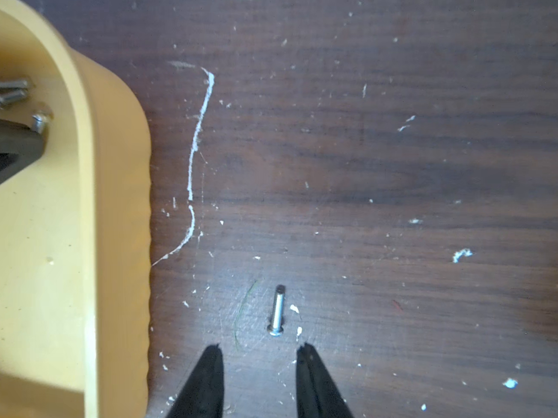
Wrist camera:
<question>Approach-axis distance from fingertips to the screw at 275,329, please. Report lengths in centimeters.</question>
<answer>6</answer>
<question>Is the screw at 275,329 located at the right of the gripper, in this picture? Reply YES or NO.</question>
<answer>YES</answer>
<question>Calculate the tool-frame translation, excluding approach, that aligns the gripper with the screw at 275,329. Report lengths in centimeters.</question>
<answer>right: 1, down: 5</answer>
